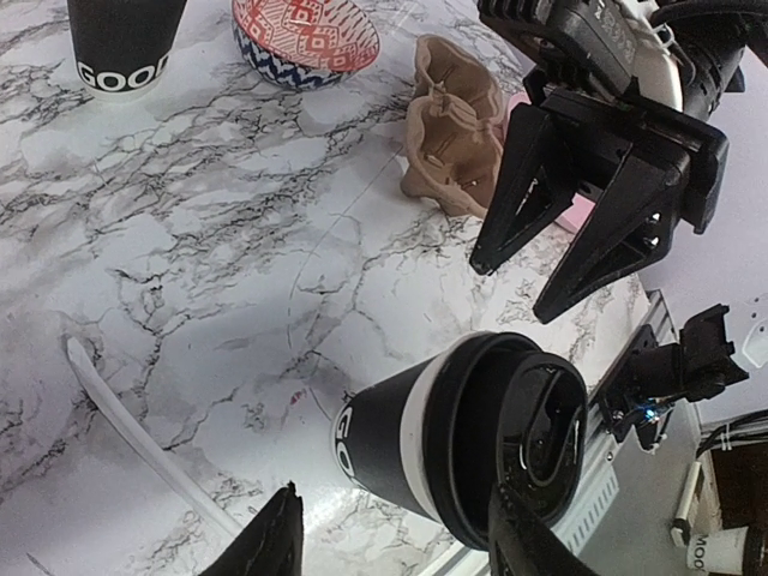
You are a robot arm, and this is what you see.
The cup is where the patterned bowl seen at (305, 45) needs to go. Does it have to move closer to the camera or farther from the camera? -> closer
Moving the patterned bowl seen at (305, 45) horizontally to reach the cup: right or left? -> left
